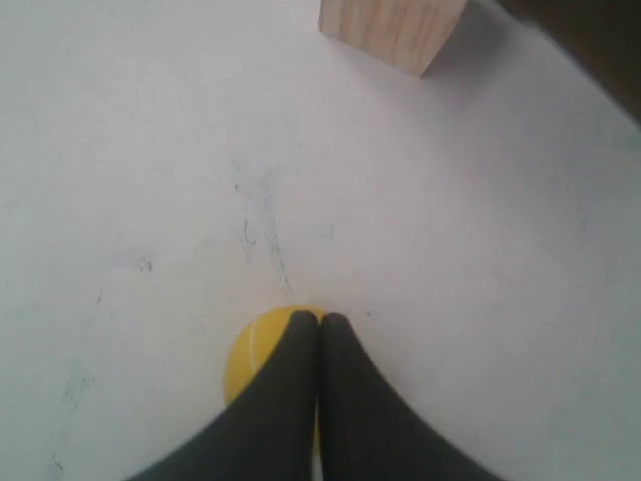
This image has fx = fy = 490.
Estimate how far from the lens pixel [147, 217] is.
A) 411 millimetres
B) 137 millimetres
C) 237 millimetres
C

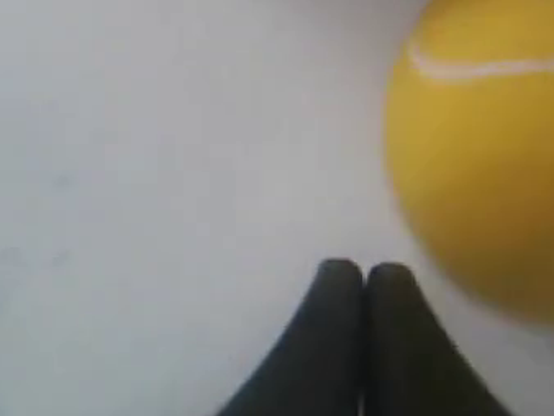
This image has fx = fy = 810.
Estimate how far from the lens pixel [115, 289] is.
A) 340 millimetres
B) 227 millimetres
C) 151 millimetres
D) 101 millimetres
C

